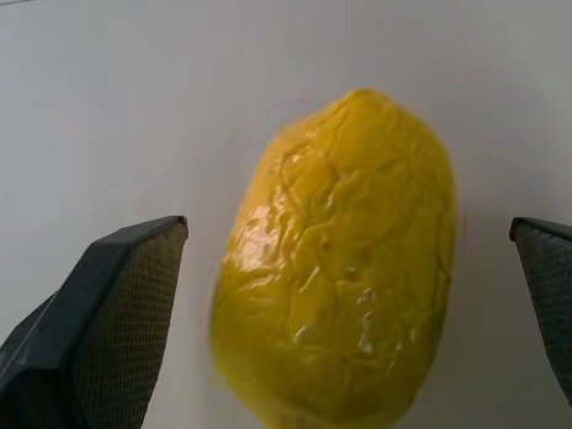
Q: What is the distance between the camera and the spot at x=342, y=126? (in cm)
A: 9.7 centimeters
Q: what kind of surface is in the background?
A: it's a plain, pale grey or white surface.
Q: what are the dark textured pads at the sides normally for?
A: gripping and holding things
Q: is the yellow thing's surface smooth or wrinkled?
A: wrinkled and bumpy
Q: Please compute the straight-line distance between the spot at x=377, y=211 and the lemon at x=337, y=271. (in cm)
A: 1.4 centimeters
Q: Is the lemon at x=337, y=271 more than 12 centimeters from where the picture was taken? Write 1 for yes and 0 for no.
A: 0
